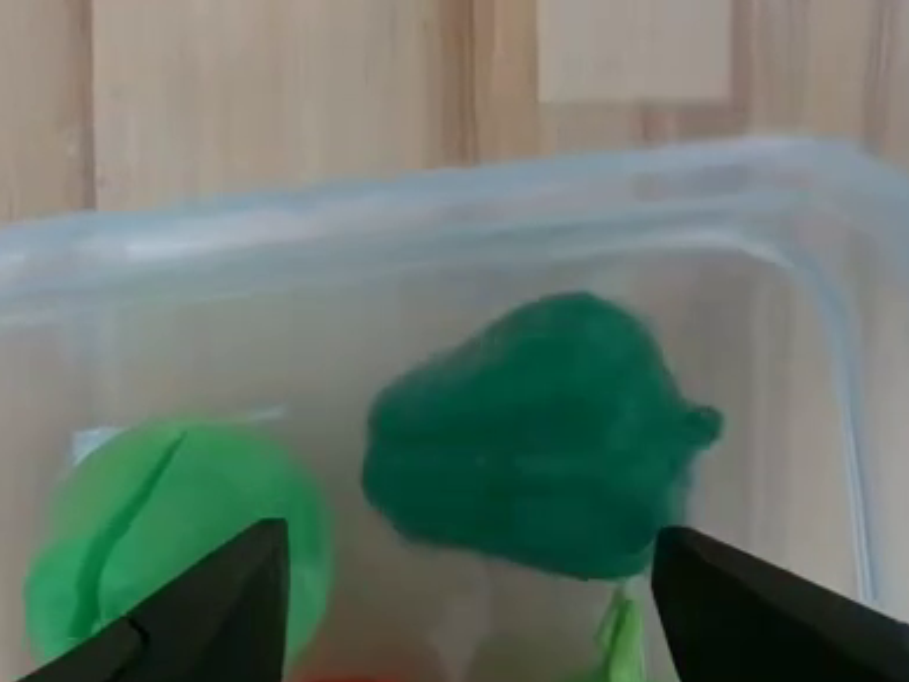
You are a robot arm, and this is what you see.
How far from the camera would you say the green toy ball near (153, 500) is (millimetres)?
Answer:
118
